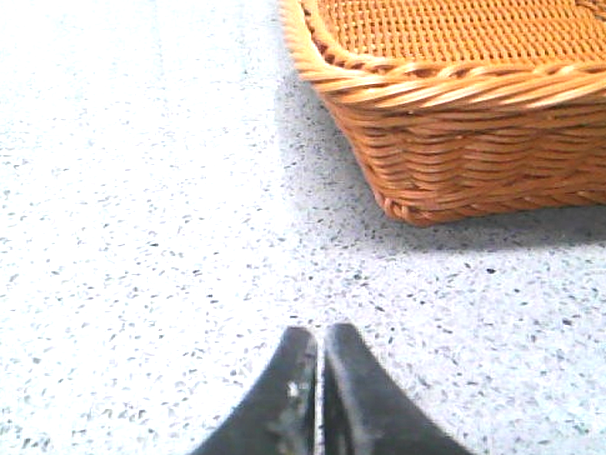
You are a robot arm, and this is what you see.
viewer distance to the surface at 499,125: 17.9 cm
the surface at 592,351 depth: 17.6 cm
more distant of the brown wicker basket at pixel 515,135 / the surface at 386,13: the surface at 386,13
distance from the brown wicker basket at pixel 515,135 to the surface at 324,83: 6.1 cm
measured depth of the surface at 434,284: 20.2 cm
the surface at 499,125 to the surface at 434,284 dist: 5.5 cm
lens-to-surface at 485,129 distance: 18.4 cm
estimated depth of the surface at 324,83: 17.5 cm
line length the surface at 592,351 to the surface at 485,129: 7.1 cm
